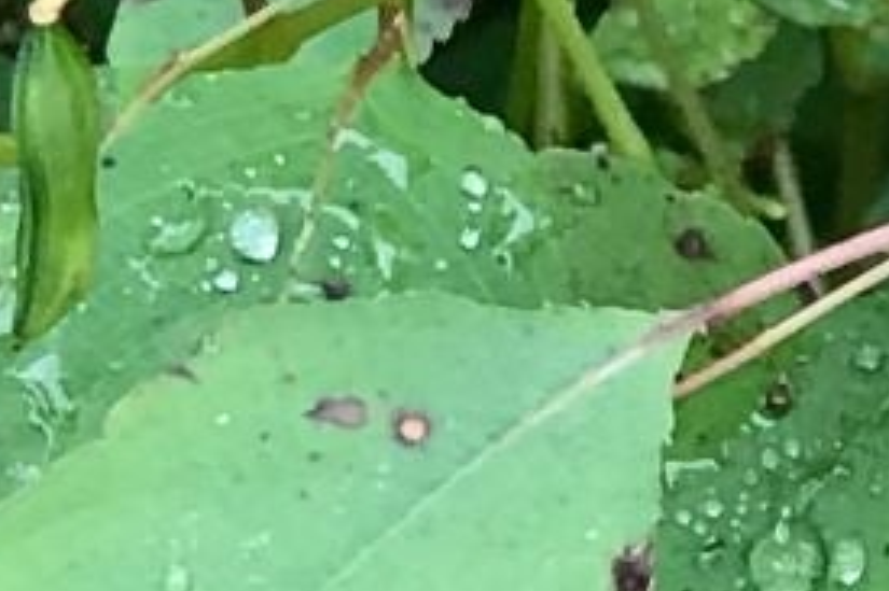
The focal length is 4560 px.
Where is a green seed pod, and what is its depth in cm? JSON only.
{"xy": [53, 176], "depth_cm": 32.2}
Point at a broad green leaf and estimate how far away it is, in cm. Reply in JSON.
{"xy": [328, 237], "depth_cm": 35.5}
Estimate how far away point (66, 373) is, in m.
0.346
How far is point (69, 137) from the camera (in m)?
0.322
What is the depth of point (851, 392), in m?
0.365
